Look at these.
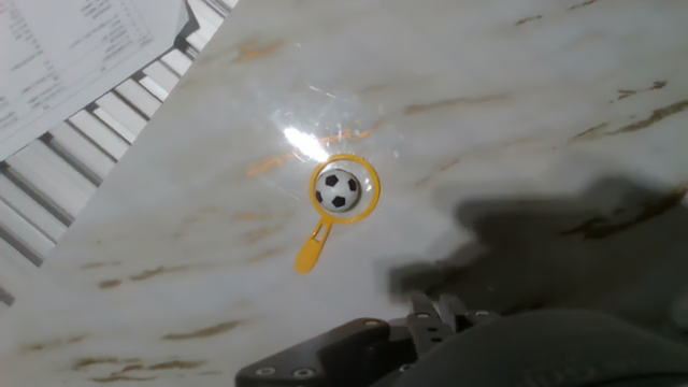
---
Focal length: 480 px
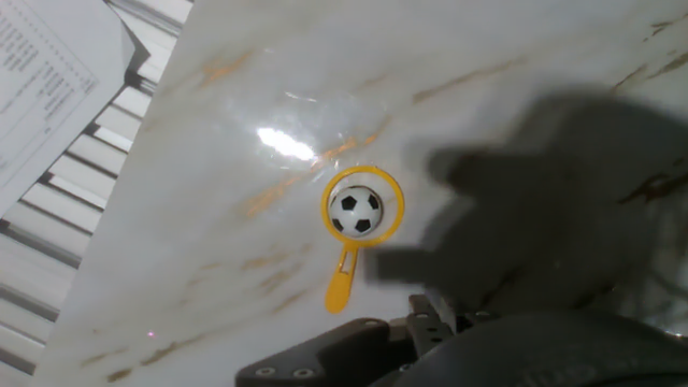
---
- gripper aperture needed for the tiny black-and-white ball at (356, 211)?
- ~0.036 meters.
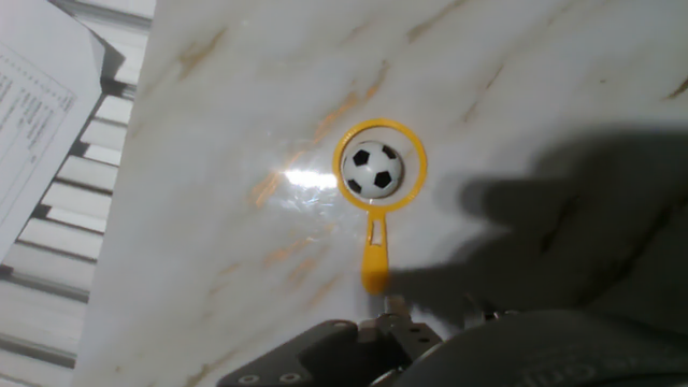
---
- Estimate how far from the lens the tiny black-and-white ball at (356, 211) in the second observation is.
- ~0.319 meters.
